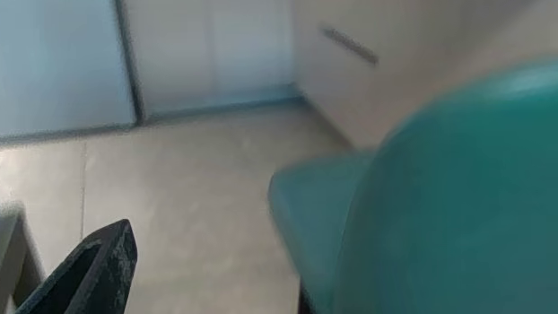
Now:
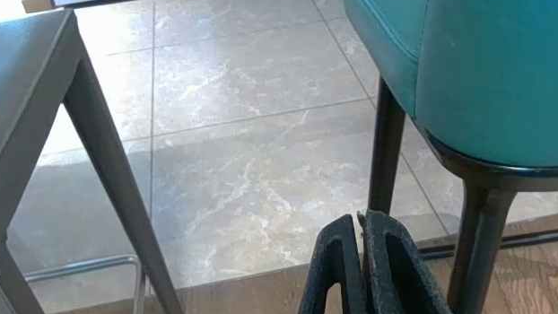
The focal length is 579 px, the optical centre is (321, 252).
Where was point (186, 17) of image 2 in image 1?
[115, 157]
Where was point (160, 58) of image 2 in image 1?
[89, 198]
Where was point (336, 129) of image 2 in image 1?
[261, 275]
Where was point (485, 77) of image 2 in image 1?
out of view
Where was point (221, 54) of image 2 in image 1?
[150, 196]
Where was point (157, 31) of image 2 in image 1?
[87, 170]
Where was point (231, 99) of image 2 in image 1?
[159, 242]
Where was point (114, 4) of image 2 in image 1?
[45, 142]
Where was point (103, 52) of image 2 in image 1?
[32, 191]
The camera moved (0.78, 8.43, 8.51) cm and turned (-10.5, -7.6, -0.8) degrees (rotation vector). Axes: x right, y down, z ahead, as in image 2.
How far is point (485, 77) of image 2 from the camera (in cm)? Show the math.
Same point in image 1: out of view, so can't triangulate
Estimated depth ~ 37.1 cm
